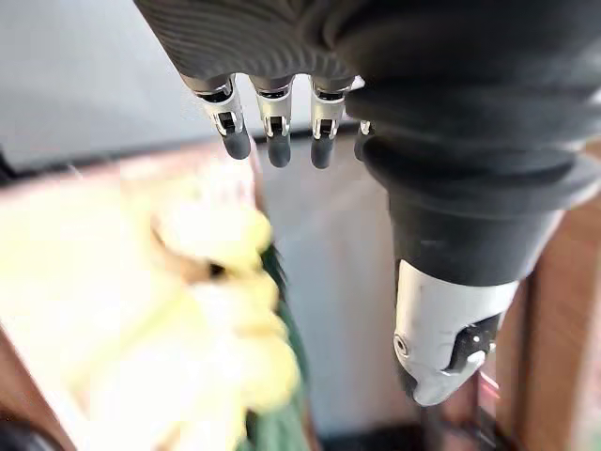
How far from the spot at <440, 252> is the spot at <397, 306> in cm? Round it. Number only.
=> 3
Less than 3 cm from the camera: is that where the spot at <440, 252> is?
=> no
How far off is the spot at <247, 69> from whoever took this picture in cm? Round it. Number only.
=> 9
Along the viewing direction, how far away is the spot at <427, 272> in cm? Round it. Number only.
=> 8
